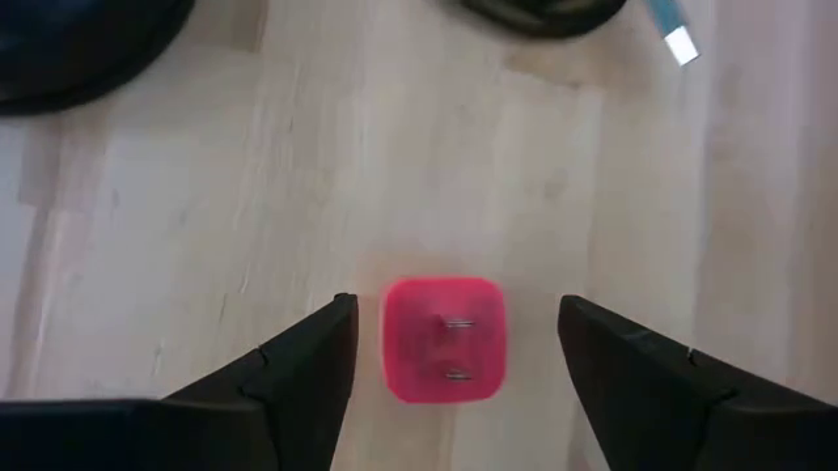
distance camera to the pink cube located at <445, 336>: 0.112 m
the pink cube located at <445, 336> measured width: 0.034 m
